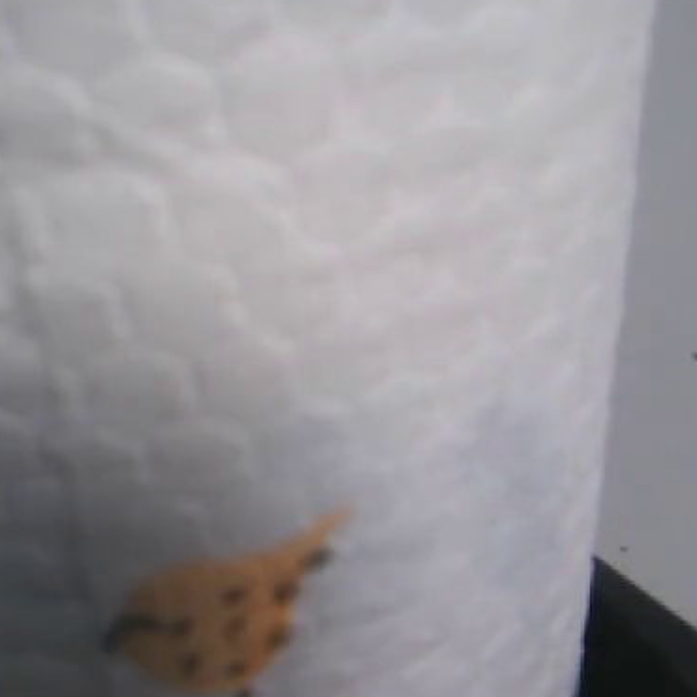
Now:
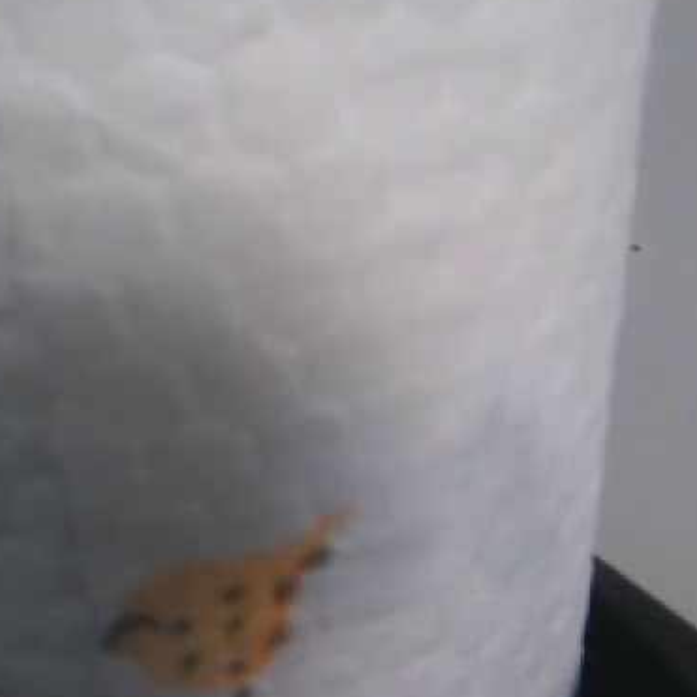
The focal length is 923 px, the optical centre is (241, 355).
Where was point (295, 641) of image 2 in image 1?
moved
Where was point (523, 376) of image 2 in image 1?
moved
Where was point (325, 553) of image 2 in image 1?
moved
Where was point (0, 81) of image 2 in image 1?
moved
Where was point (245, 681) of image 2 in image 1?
moved
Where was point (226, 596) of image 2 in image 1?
moved
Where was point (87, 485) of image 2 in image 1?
moved
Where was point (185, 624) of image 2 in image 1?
moved
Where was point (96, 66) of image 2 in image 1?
moved
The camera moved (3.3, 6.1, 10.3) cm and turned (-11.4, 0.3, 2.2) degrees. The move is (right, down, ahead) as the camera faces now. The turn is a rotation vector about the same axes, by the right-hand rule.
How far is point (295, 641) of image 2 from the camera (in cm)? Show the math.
Same point in image 1: it moved, so can't triangulate
Depth ≈ 6.6 cm
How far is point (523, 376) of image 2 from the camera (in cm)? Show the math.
Same point in image 1: it moved, so can't triangulate
Depth ≈ 6.5 cm
